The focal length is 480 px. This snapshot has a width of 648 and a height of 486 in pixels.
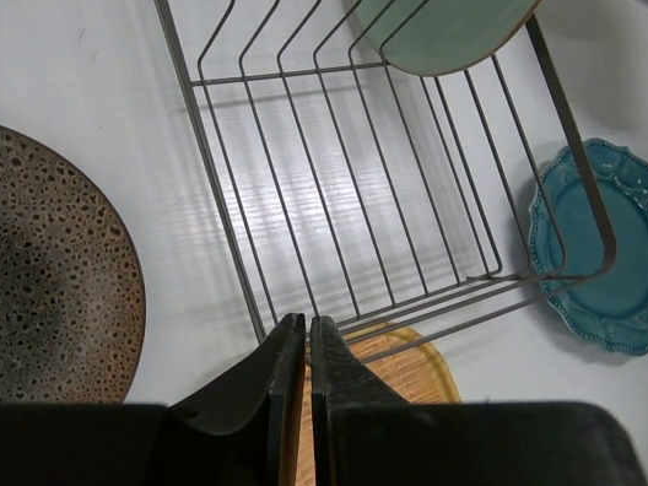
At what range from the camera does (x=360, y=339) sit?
0.347 meters

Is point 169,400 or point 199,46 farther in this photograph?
point 199,46

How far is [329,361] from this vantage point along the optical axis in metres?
0.100

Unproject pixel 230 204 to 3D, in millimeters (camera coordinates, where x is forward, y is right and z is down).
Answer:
(353, -68, -28)

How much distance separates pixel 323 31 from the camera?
0.415 metres

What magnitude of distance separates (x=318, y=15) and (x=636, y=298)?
0.394 m

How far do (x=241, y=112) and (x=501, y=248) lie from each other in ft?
0.819

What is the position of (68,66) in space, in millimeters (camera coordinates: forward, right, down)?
(339, -178, -122)

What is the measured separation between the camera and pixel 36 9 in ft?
1.119

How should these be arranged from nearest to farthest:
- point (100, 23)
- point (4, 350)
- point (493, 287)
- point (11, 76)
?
1. point (4, 350)
2. point (11, 76)
3. point (100, 23)
4. point (493, 287)

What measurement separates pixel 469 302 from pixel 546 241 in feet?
0.328

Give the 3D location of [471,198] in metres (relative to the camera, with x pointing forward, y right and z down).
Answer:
(0.426, 0.131, -0.039)

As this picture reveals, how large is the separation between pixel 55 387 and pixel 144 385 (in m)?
0.051

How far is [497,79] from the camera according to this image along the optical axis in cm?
46.9

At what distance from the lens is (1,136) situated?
29.9 cm

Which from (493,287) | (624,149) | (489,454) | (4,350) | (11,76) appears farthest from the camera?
(624,149)

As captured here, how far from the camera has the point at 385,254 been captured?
1.266ft

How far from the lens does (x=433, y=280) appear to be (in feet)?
1.298

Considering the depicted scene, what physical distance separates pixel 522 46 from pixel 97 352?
18.70 inches

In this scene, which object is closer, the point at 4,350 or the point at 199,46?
the point at 4,350

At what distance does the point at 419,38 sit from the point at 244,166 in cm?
16.1

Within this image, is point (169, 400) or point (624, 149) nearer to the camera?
point (169, 400)

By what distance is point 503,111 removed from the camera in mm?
462
